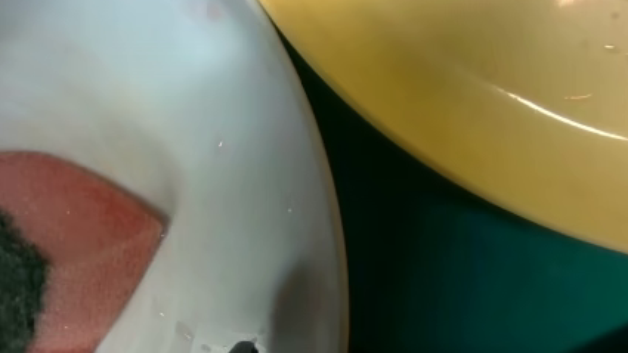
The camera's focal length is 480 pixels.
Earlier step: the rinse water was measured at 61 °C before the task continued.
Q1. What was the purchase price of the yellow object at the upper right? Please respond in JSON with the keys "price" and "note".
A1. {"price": null, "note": "The price cannot be determined from the photo."}

Q2. Has the spot at pixel (316,132) got more than 200 mm of space between it and the camera? Yes or no?
A2. No

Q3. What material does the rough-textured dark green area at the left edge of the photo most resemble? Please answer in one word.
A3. Scourer

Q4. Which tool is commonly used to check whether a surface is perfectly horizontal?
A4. A spirit level

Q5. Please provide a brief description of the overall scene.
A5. The photo is a close view of a pale, round-edged dish or plate on the left and a glossy yellow one at the upper right, with a dark green surface between them. A reddish-pink piece with a dark green, rough-textured area lies at the left edge. Small droplets or specks are visible on the pale surface.

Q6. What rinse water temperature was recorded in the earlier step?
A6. The rinse water was recorded at 61 °C.

